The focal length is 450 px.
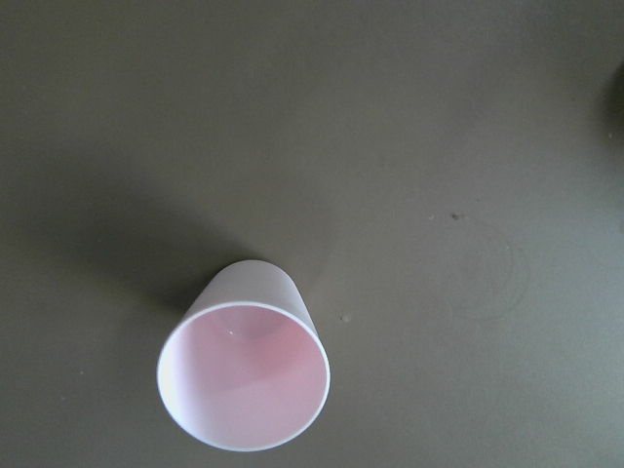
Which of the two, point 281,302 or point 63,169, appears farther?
point 63,169

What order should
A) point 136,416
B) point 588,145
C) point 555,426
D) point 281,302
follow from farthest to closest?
1. point 555,426
2. point 136,416
3. point 588,145
4. point 281,302

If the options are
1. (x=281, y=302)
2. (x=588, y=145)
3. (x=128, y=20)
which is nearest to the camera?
(x=281, y=302)

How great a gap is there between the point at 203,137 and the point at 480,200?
6.58 inches

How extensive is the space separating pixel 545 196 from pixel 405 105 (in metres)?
0.10

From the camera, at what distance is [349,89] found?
0.818 ft

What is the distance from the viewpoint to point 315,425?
312 mm

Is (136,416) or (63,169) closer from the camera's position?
(63,169)

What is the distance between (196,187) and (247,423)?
0.428ft

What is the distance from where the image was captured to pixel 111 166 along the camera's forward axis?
25.2cm

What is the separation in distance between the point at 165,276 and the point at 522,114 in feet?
0.76

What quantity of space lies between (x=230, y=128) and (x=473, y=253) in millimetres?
166

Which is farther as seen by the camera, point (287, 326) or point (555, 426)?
point (555, 426)

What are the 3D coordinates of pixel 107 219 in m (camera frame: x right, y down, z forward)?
(-0.119, -0.007, 0.260)

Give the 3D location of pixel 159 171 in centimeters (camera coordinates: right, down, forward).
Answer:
(-8.7, -3.5, 25.4)

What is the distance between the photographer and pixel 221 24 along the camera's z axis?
23.5 centimetres

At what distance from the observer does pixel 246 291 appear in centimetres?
21.2

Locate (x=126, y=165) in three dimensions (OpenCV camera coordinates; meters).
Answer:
(-0.104, -0.038, 0.252)

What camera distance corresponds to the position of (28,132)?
243 millimetres

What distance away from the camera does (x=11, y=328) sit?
0.28 m

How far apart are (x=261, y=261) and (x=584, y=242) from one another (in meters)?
0.20

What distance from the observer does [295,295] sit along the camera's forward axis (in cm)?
24.5

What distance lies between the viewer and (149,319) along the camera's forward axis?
11.01 inches
